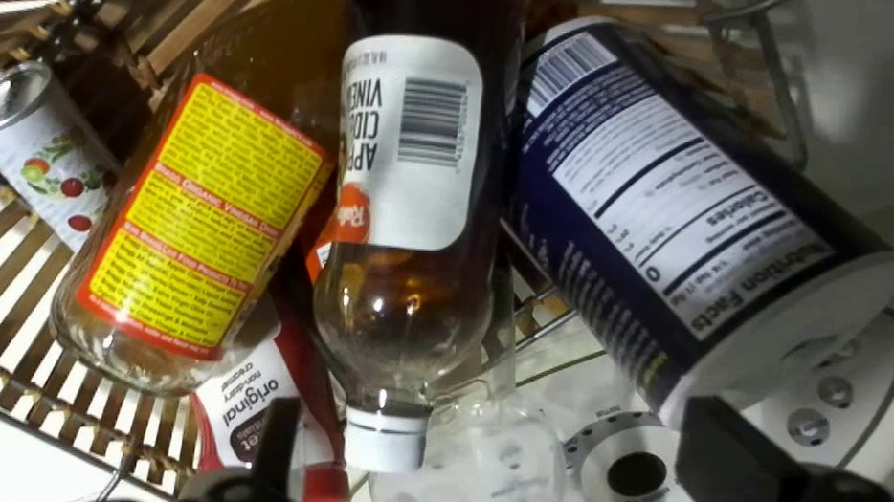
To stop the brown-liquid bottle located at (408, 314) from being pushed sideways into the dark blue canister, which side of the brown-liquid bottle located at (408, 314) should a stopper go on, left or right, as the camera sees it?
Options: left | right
right
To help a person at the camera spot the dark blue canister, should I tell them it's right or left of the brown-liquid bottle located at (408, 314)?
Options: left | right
right
